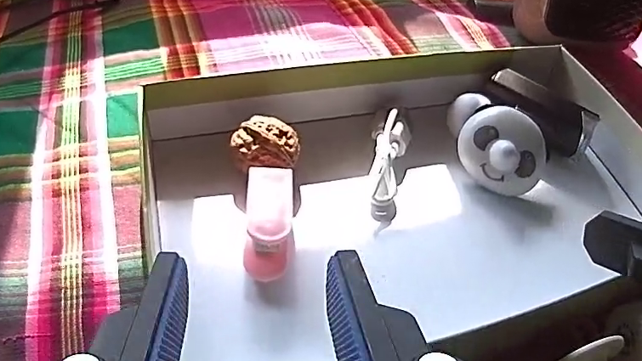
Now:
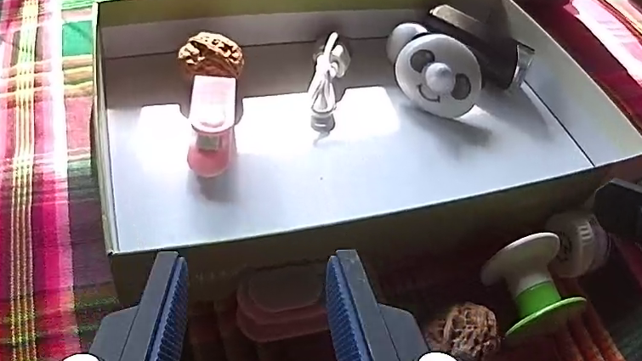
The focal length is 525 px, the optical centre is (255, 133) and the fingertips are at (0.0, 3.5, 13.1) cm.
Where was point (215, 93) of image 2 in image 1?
[271, 187]
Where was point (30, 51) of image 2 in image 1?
[74, 130]
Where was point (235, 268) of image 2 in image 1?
out of view
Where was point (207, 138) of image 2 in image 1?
[264, 241]
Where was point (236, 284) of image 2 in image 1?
out of view
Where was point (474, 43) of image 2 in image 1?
[537, 111]
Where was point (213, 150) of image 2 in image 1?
[270, 253]
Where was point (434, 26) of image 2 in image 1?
[496, 95]
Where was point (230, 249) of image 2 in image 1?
out of view
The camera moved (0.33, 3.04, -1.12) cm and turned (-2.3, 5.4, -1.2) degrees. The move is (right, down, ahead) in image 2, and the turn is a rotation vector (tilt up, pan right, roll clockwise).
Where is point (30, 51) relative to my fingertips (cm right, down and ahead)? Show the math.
Match in image 1: (74, 130)
Lens distortion: too large to triangulate
Estimated depth ~ 26.3 cm
Right of the camera ~ -12.2 cm
Down from the camera ~ -4.4 cm
From the fingertips = (right, down, depth) - fingertips = (-12.2, -4.4, 26.3) - (0.0, 3.5, 13.1) = (-12.2, -7.9, 13.2) cm
Between the fingers? no
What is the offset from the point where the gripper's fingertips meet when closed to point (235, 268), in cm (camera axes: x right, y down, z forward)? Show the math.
Match in image 1: out of view, so can't triangulate
Estimated depth ~ 15.6 cm
Right of the camera = (x - centre x) * depth / focal length = (235 - 255) * 15.6 / 525 = -0.6 cm
Down from the camera = (y - centre y) * depth / focal length = (268 - 133) * 15.6 / 525 = 4.0 cm
From the fingertips = (right, down, depth) - fingertips = (-0.6, 4.0, 15.6) - (0.0, 3.5, 13.1) = (-0.6, 0.5, 2.5) cm
Between the fingers? no
